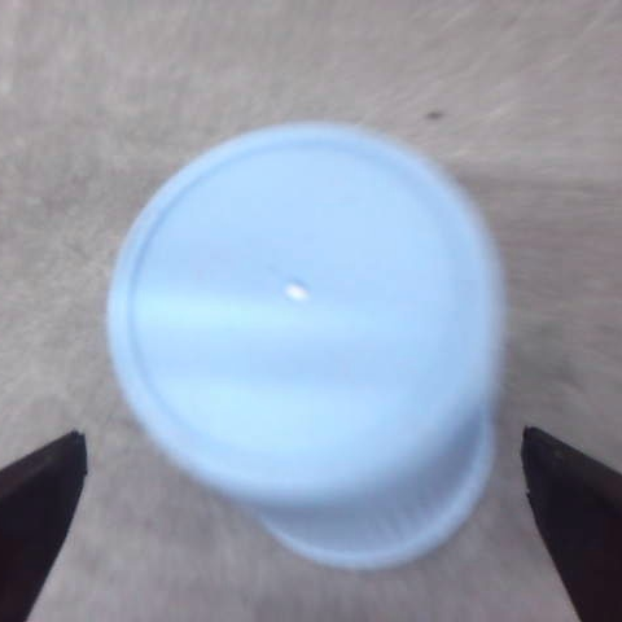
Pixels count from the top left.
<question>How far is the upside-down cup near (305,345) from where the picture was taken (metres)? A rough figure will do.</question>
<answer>Around 0.08m</answer>
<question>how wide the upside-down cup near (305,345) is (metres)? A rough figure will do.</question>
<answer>Around 0.06m</answer>
